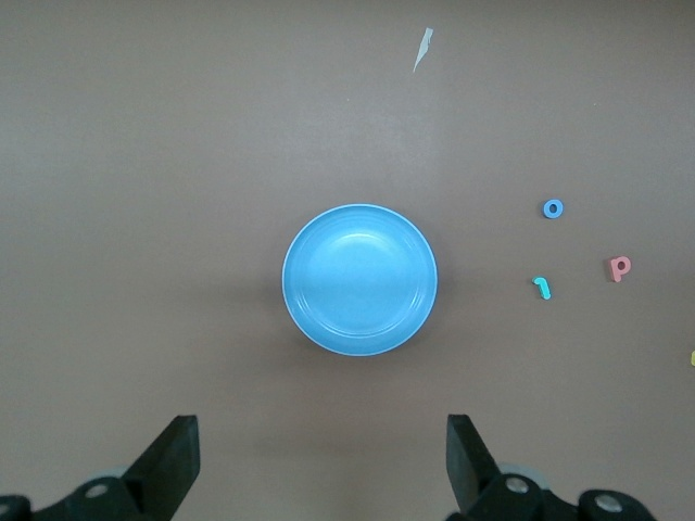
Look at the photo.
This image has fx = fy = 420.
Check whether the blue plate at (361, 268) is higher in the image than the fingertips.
Yes
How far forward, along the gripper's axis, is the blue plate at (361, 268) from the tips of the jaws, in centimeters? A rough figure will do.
39 cm
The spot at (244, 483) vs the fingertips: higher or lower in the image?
Lower
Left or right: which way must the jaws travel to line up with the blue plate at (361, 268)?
Right
